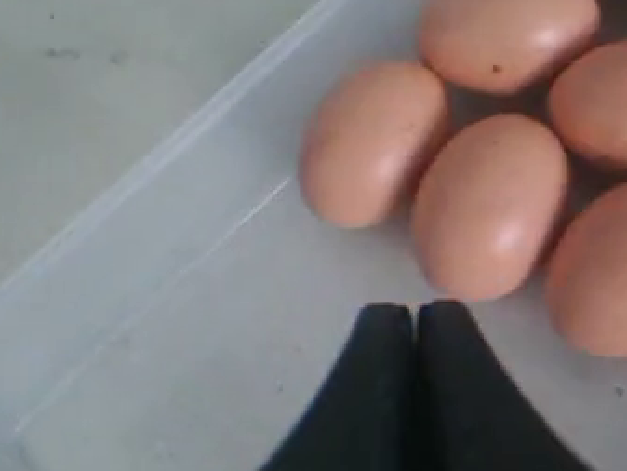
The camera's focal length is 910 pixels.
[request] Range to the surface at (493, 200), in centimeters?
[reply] Estimated at 24.6 cm.
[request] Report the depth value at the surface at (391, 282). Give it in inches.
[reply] Maybe 11.6 in.
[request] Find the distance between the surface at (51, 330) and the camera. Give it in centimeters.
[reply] It's 32.1 cm away.
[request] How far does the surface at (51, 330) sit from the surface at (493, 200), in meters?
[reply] roughly 0.159 m
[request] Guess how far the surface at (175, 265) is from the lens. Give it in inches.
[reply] The camera is 12.7 in from the surface at (175, 265).
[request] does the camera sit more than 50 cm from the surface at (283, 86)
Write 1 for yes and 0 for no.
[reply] 0
